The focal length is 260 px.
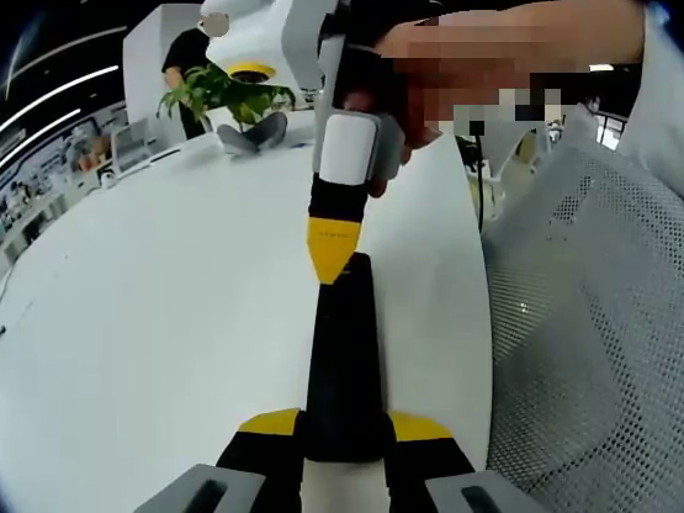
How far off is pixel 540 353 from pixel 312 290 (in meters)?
0.165

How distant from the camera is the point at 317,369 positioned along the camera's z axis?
0.117 m

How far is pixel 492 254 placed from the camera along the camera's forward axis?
0.724 feet

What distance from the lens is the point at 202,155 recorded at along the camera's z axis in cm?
61.8

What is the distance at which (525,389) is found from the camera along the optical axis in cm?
10.9

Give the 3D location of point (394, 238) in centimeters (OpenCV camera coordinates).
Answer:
(5.1, -1.8, 25.0)

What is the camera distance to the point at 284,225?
0.275 meters

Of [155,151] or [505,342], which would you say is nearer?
[505,342]

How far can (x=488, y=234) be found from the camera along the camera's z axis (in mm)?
244

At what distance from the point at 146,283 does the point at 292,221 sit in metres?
0.171

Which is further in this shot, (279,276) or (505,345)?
(279,276)

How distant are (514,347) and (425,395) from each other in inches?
2.77

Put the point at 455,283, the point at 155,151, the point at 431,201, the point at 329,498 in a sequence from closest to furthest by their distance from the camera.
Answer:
the point at 329,498 < the point at 455,283 < the point at 431,201 < the point at 155,151

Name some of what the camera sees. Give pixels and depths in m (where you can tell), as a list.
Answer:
- green plant [221,88]: 0.470 m
- white table [149,334]: 0.156 m
- long black remote control [342,359]: 0.120 m
- white mesh chair [605,334]

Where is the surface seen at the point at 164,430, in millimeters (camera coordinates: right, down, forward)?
(-106, 98, 100)

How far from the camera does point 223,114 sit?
0.539 metres

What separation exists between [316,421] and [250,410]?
48 millimetres

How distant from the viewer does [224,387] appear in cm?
12.9
